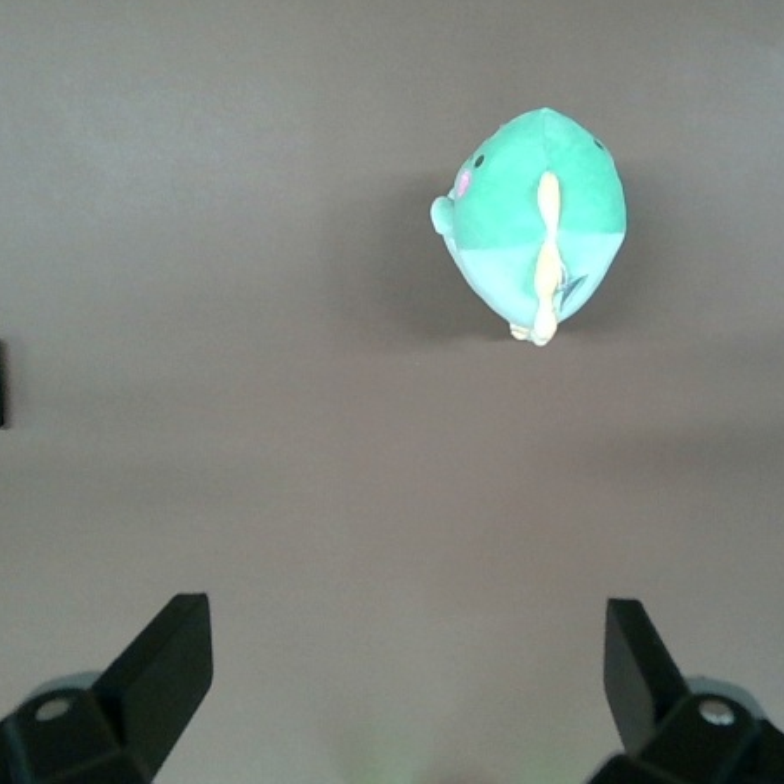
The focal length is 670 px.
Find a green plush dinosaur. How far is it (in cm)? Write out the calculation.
Location: (529, 221)
Opposite edges: (472, 286), (607, 151)
Size in pixels = sqrt((607 - 472)^2 + (286 - 151)^2) = 191 px
True size: about 11.1 cm
Depth = focal length * true size / size in pixels = 670 * 11.1 / 191 = 38.9 cm
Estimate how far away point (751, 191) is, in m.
0.530
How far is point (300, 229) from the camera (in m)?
0.547
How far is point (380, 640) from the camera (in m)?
0.631
